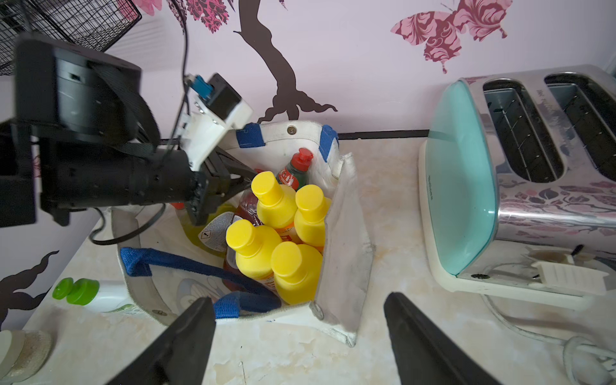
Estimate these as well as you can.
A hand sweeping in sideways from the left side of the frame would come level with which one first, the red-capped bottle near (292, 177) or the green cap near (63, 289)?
The green cap.
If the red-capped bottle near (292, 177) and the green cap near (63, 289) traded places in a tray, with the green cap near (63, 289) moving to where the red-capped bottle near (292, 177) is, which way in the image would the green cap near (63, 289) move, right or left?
Right.
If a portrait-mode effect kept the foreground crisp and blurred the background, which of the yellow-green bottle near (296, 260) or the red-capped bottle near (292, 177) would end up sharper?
The yellow-green bottle.
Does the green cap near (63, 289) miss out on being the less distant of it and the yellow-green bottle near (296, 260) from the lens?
Yes.
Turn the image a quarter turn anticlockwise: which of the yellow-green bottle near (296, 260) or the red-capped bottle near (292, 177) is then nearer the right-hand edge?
The yellow-green bottle.
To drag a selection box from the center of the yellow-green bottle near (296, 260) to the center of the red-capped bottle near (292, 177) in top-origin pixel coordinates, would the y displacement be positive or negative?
Negative.
